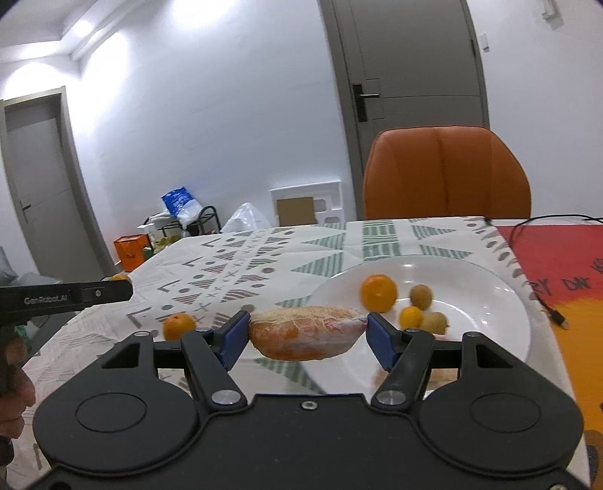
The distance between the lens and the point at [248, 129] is 1.668 m.
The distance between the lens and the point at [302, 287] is 0.353 m.
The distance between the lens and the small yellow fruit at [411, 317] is 0.237 m.
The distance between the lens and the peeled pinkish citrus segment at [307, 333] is 0.118 m.
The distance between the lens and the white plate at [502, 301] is 0.213 m.
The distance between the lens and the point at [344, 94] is 1.448 m.
